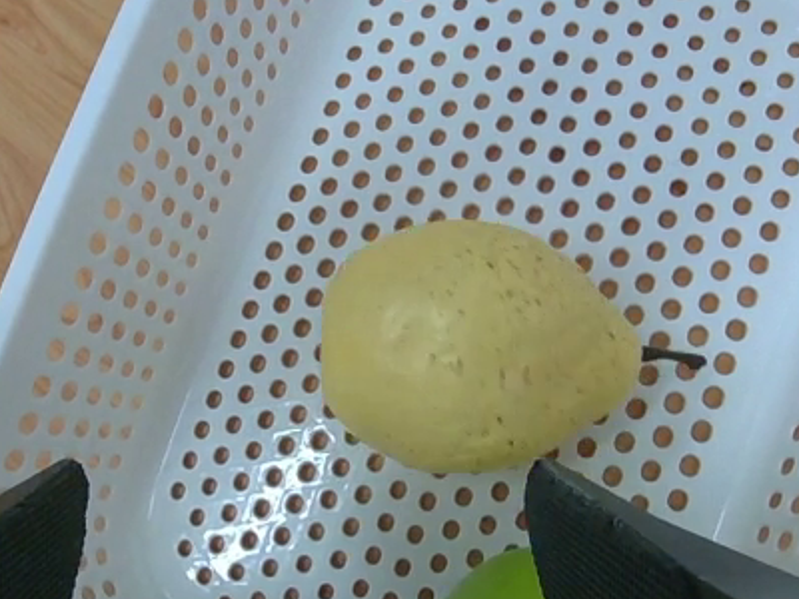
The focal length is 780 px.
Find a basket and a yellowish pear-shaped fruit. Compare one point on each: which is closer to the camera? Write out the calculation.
Basket: at (696, 88), depth ≈ 26.9 cm
Yellowish pear-shaped fruit: at (474, 348), depth ≈ 20.5 cm
Depths: 20.5 < 26.9
Closer: yellowish pear-shaped fruit
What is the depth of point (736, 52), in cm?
26.8
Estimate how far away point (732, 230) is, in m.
0.26
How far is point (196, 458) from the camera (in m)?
0.28
